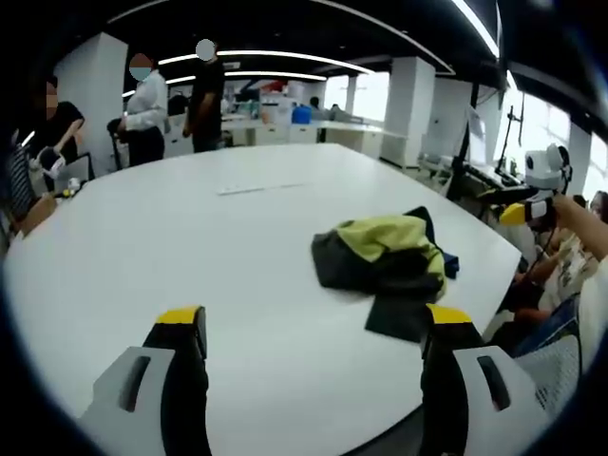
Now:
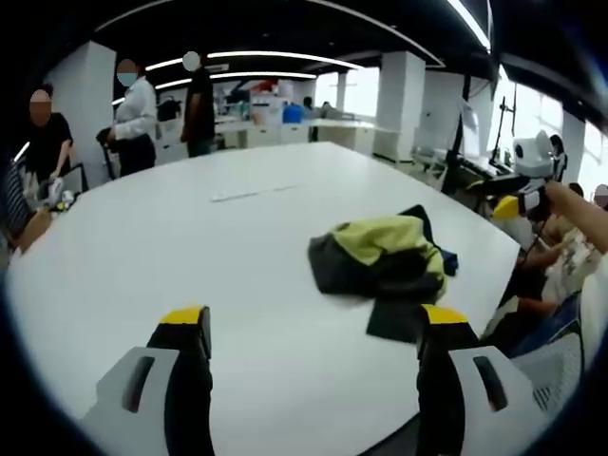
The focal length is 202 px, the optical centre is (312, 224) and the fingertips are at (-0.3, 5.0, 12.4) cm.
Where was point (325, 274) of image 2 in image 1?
[328, 269]
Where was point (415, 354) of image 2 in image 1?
[419, 354]
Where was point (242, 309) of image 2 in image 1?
[243, 302]
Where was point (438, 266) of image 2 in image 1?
[439, 267]
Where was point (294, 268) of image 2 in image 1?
[297, 262]
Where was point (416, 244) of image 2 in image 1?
[418, 244]
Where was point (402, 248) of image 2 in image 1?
[404, 247]
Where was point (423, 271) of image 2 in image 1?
[424, 270]
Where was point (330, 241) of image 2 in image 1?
[333, 237]
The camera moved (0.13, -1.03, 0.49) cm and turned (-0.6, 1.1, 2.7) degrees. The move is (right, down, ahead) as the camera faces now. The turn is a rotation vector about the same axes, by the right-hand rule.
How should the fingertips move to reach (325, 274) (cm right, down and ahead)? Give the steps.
Same point in image 1: (328, 269)
Lens distortion: small
Without the rotation = (328, 269) rotated by (0.6, -1.1, -2.7) degrees = (326, 266)
Parallax in y = 266 - 274 = -8 px, too small to triangulate
Estimated depth ≈ 28.2 cm
Right of the camera ≈ 2.0 cm
Down from the camera ≈ 7.1 cm
From the fingertips = (right, down, depth) - fingertips = (2.0, 7.1, 28.2) - (-0.3, 5.0, 12.4) = (2.3, 2.1, 15.8) cm
Is that point where the fingertips would close? no
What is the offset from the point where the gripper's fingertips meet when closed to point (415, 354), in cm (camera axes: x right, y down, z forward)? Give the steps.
Same point in image 1: (419, 354)
Lens distortion: too large to triangulate
Estimated depth ≈ 18.3 cm
Right of the camera ≈ 12.5 cm
Down from the camera ≈ 15.8 cm
From the fingertips = (right, down, depth) - fingertips = (12.5, 15.8, 18.3) - (-0.3, 5.0, 12.4) = (12.8, 10.8, 5.9) cm
Is that point where the fingertips would close? no
